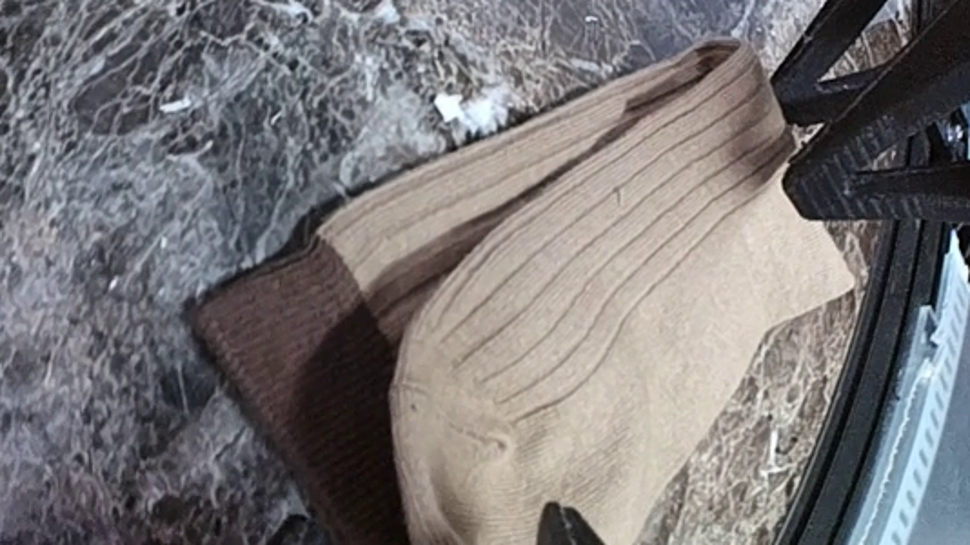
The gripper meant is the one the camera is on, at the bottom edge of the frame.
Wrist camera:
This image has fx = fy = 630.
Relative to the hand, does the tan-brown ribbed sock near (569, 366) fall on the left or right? right
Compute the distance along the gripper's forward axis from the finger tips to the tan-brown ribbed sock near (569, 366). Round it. ~4 centimetres
